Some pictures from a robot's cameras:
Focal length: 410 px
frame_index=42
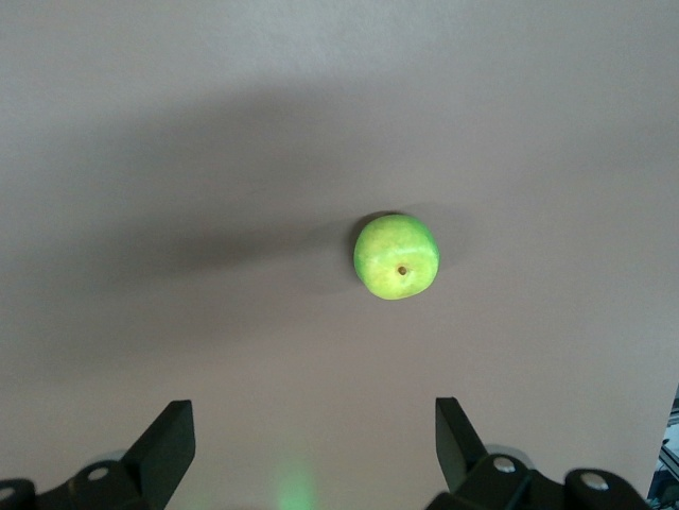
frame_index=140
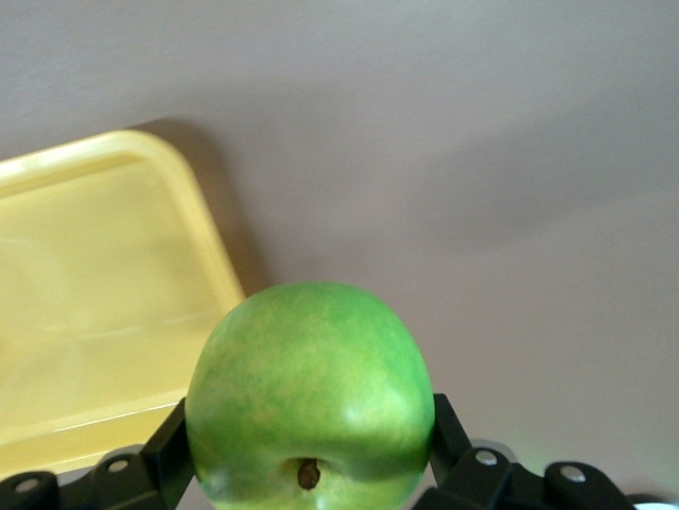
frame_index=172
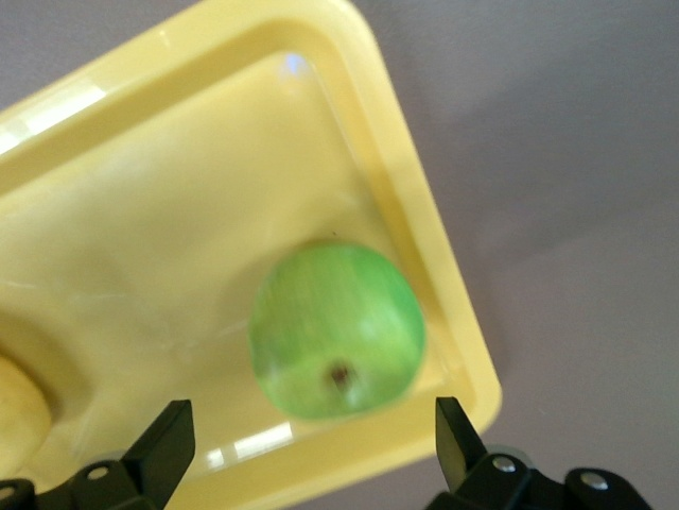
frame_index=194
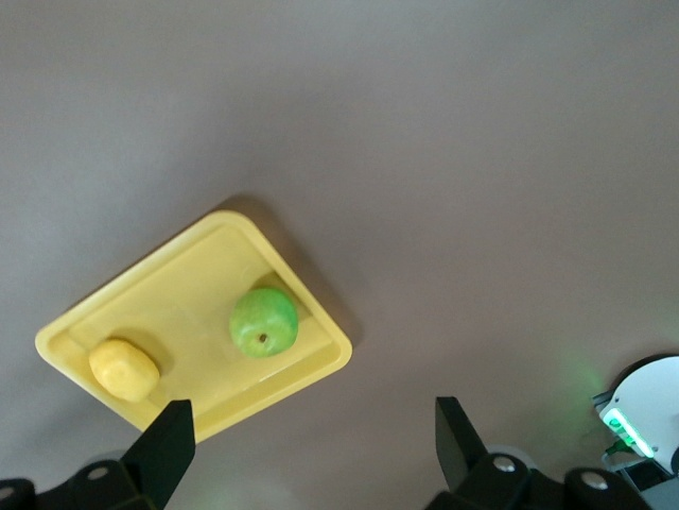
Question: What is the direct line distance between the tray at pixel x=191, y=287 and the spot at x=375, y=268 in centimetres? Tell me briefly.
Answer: Somewhere around 22.9 centimeters.

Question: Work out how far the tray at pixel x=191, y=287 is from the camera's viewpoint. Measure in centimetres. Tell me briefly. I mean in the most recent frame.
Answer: Approximately 50.8 centimeters.

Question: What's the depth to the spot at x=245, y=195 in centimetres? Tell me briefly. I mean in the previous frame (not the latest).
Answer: About 19.6 centimeters.

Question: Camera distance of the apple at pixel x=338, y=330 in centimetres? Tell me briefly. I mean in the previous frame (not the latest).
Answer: 15.5 centimeters or so.

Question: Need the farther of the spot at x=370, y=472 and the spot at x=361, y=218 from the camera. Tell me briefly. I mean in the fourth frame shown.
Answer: It's the spot at x=370, y=472.

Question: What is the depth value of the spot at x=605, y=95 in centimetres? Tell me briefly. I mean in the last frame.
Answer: 42.9 centimeters or so.

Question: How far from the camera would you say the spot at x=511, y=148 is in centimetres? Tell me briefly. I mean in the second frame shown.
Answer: Looks like 29.0 centimeters.

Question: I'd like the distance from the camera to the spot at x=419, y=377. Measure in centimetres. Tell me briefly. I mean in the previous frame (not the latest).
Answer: Somewhere near 25.8 centimeters.

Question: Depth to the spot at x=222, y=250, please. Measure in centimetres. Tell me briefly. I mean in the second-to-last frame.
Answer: Maybe 20.9 centimeters.

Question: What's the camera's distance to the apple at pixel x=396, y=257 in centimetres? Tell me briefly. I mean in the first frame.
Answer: Roughly 37.8 centimeters from the viewpoint.

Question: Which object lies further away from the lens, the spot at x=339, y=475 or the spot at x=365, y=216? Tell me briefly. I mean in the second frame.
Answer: The spot at x=365, y=216 is more distant.

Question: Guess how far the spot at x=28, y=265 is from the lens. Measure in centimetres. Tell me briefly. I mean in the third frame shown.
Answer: Roughly 20.4 centimeters.

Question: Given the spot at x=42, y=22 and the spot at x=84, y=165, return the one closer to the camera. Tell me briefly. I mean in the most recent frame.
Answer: Looks like the spot at x=42, y=22.

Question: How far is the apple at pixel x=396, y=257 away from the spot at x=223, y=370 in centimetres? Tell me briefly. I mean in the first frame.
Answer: About 25.8 centimeters, straight-line.

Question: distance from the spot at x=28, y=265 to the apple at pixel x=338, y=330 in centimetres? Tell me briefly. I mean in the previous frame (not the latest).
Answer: About 16.5 centimeters, straight-line.

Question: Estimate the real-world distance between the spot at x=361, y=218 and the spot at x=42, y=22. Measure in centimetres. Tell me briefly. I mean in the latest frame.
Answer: Somewhere around 35.7 centimeters.

